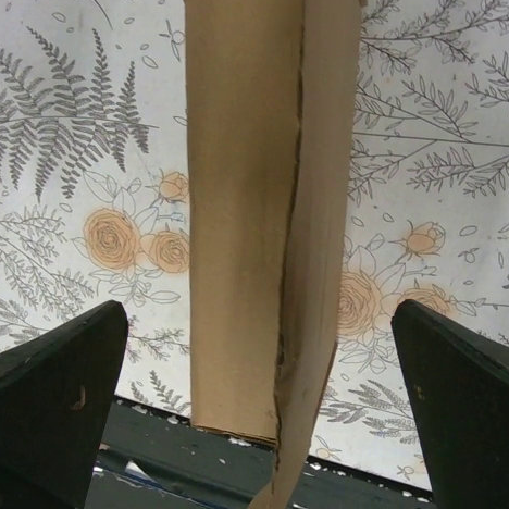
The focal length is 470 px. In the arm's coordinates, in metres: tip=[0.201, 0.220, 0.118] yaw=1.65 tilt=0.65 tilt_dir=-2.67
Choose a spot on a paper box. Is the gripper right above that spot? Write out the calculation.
Paper box: pixel (248, 205)
Going straight down, the gripper lands at: (322, 230)
Error right in the picture: about -0.009 m
Error up in the picture: about 0.031 m
Picture right, in the arm's axes = (cos(yaw), sin(yaw)) = (cos(1.65), sin(1.65)) = (-0.079, 0.997)
Picture up, in the arm's axes = (-sin(yaw), cos(yaw)) = (-0.997, -0.079)
Move = error right * picture right + error up * picture up = -0.009 * (-0.079, 0.997) + 0.031 * (-0.997, -0.079) = (-0.030, -0.011) m
Goal = tip + move = (0.201, 0.220) + (-0.030, -0.011) = (0.171, 0.209) m
Distance to move = sqrt((-0.030)^2 + (-0.011)^2) = 0.032 m
Lined up (within 0.02 m)? 0.032 >= 0.02, so no
